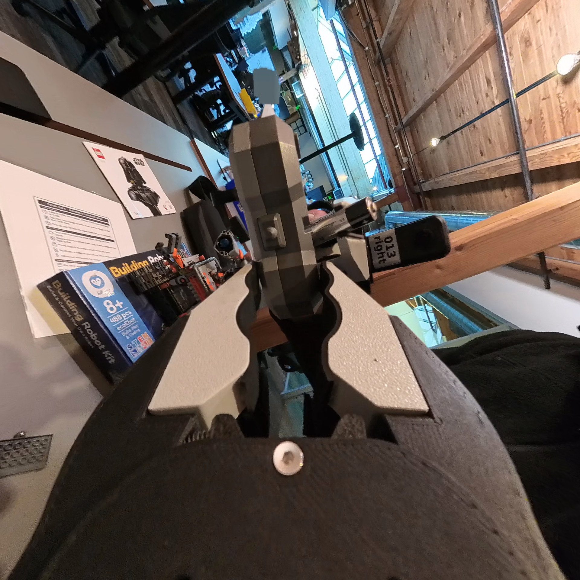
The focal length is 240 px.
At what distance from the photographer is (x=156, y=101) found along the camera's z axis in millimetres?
2668

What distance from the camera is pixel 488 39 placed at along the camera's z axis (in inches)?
93.86

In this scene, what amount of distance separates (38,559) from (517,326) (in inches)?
121.17

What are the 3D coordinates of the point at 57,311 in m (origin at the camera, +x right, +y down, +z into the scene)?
(-0.342, 0.031, 0.358)

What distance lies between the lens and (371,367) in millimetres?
73

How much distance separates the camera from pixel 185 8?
4.696 ft

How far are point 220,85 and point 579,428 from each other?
499.9 cm

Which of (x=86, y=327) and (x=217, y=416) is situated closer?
(x=217, y=416)

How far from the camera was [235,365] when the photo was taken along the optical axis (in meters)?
0.073

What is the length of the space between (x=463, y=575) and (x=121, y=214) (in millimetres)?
689

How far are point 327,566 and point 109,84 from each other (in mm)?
1220

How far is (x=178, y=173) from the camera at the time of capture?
34.06 inches

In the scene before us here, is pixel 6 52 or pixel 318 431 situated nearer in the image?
pixel 318 431

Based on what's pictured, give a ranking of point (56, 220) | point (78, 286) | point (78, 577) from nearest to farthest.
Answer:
point (78, 577), point (78, 286), point (56, 220)

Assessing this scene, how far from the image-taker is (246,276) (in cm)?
11.7

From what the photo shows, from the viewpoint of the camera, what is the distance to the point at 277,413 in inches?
100.35

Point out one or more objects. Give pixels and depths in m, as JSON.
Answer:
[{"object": "blue robot kit box", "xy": [103, 314], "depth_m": 0.367}, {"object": "small brick-built model", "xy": [188, 273], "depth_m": 0.435}, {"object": "grey tabletop", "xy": [28, 376], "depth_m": 0.307}]

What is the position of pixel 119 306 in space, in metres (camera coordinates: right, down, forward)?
(-0.278, 0.026, 0.395)
